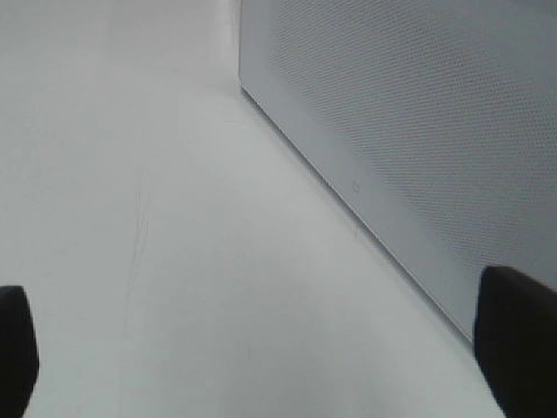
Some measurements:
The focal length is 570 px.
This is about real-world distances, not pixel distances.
1. Judging from the image, how far is point (76, 16) from point (450, 271)?
48.1 cm
2. Point (233, 295): how much farther than point (500, 355)?
30.1 cm
3. Which of these two is further from the camera: point (12, 49), point (62, 361)?
Point (12, 49)
